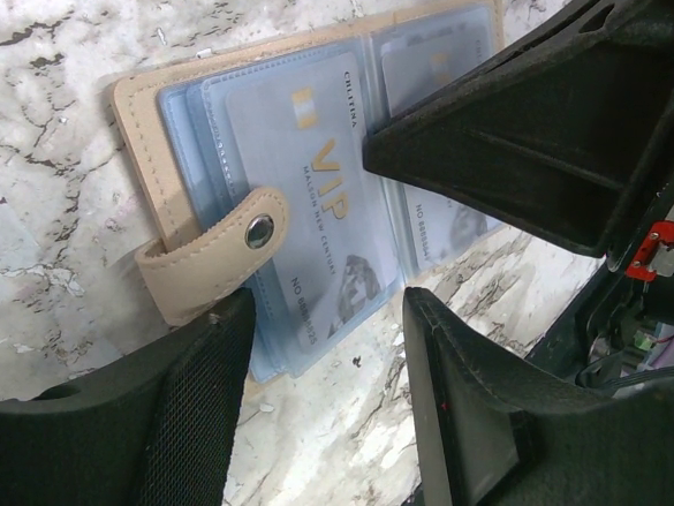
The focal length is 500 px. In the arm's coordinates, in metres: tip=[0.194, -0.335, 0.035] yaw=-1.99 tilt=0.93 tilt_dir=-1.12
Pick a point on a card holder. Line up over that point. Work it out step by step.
Card holder: at (248, 122)
Going straight down, the gripper lands at: (296, 285)
Gap right in the picture ≈ -0.014 m
Gap up in the picture ≈ 0.052 m
Picture right, in the arm's axes = (cos(yaw), sin(yaw)) = (cos(-1.99), sin(-1.99)) = (-0.407, -0.913)
Picture up, in the arm's axes = (-sin(yaw), cos(yaw)) = (0.913, -0.407)
Move = gap right × picture right + gap up × picture up = -0.014 × (-0.407, -0.913) + 0.052 × (0.913, -0.407) = (0.053, -0.008) m
New position = tip + move = (0.194, -0.335) + (0.053, -0.008) = (0.247, -0.343) m
Length of the move = √(0.053² + (-0.008)²) = 0.054 m
Lined up already (within 0.02 m)? 0.054 ≥ 0.02, so no
